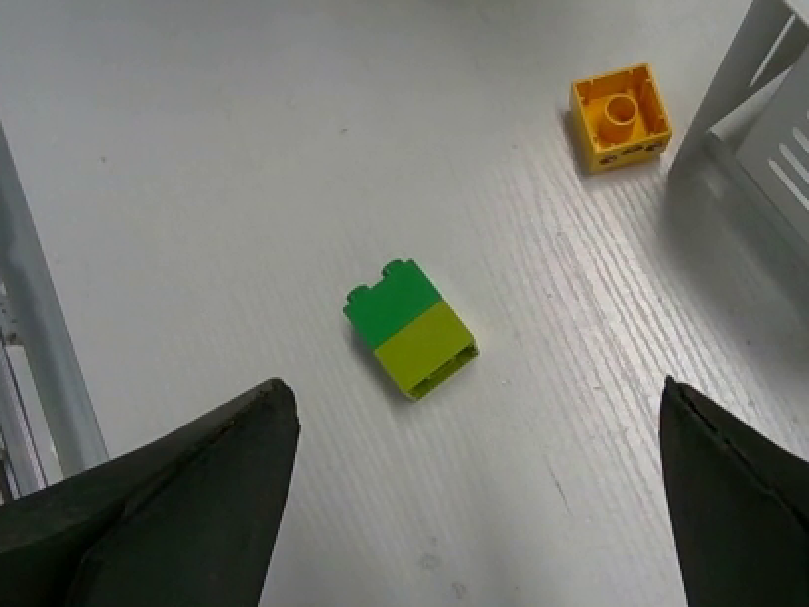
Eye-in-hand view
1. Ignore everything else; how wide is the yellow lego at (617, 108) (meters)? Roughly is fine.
Roughly 0.04 meters.
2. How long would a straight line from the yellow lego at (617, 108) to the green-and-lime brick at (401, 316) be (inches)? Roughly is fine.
I get 5 inches.
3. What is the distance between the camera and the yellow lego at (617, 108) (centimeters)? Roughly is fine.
Its depth is about 31 centimeters.
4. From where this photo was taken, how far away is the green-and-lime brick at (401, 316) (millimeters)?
279 millimeters, roughly.
